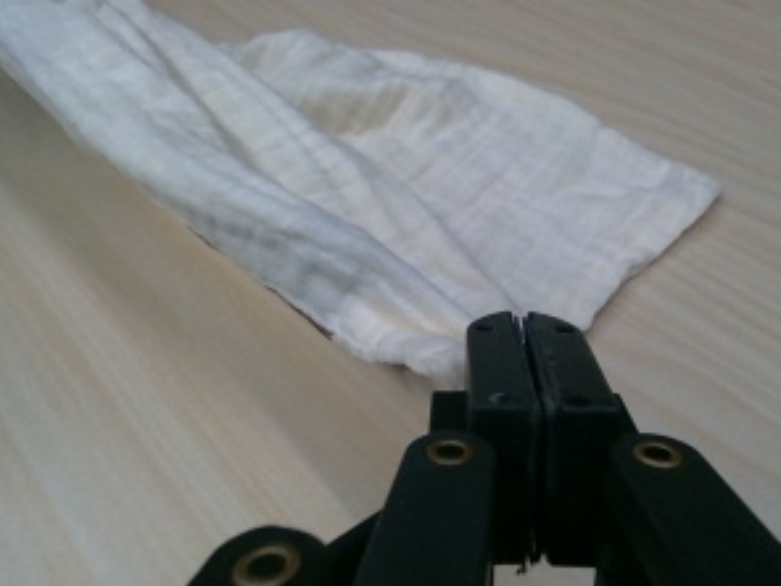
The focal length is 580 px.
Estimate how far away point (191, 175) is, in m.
0.168
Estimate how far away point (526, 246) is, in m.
0.213
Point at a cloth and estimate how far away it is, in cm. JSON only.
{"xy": [436, 241], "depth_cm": 19.0}
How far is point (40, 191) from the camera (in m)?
0.237
